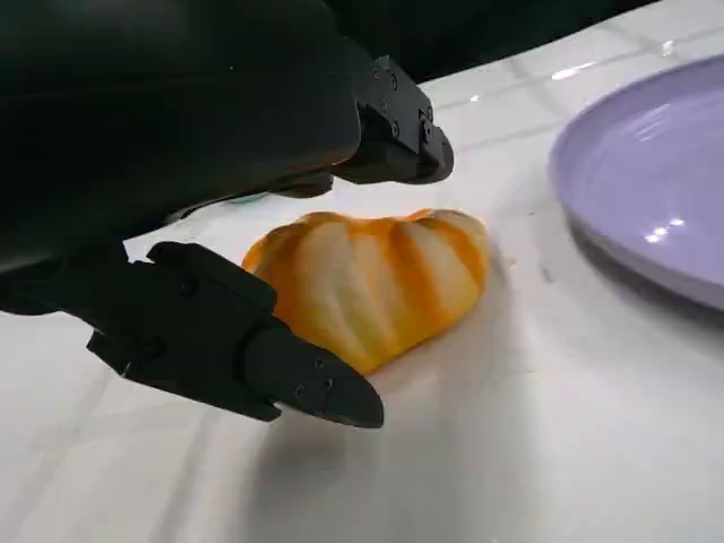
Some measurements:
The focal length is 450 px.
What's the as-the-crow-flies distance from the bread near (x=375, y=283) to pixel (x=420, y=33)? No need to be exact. approximately 547 millimeters
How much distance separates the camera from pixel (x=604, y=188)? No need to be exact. approximately 204 millimeters
